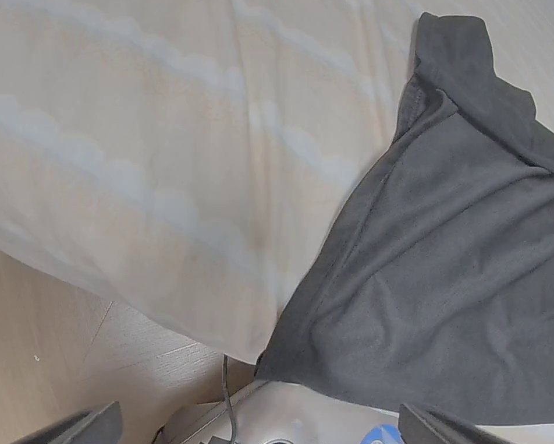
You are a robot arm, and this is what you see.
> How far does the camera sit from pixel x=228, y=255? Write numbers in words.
fifteen centimetres
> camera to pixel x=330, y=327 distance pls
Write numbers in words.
fifteen centimetres
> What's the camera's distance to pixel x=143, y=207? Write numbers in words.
fourteen centimetres
